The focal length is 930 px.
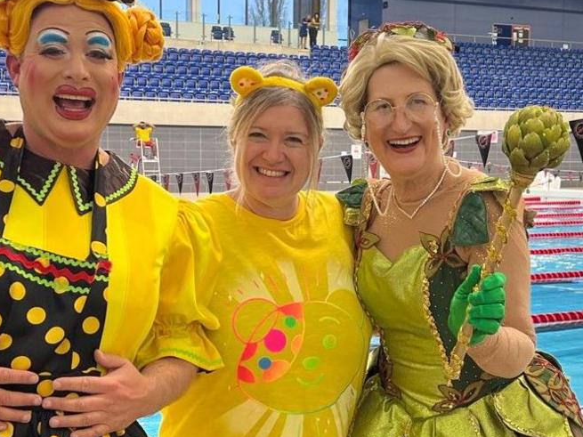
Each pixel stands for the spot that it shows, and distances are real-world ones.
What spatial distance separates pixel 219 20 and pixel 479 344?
84.9ft

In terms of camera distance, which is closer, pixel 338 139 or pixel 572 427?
pixel 572 427

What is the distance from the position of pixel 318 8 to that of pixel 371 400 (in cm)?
2701

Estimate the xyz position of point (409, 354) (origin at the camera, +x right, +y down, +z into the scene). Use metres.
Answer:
(0.24, 0.28, 1.92)

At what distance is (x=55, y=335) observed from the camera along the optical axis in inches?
50.3

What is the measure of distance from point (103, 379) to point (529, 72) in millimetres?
29277

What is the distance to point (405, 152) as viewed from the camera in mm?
1908

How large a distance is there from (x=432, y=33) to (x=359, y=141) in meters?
0.27

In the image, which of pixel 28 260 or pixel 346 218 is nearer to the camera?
pixel 28 260

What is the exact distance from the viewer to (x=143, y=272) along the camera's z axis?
139 cm

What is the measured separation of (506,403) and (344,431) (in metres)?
0.33

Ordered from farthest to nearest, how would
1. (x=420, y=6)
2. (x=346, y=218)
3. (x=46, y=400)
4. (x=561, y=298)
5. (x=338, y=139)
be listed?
(x=420, y=6)
(x=338, y=139)
(x=561, y=298)
(x=346, y=218)
(x=46, y=400)

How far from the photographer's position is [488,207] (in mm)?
1863

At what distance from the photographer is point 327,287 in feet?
6.29

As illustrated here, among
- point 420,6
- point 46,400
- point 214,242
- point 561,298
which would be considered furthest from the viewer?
point 420,6

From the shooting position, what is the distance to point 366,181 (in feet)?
6.92

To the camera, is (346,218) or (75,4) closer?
(75,4)

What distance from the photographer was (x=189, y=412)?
1.89 metres

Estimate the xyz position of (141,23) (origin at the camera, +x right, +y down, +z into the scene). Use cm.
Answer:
(-24, -32, 151)

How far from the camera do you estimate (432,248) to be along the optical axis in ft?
6.13

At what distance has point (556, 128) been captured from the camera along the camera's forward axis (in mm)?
1345

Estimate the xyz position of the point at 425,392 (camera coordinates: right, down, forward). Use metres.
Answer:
(0.27, 0.35, 1.91)

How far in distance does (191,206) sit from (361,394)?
64 cm
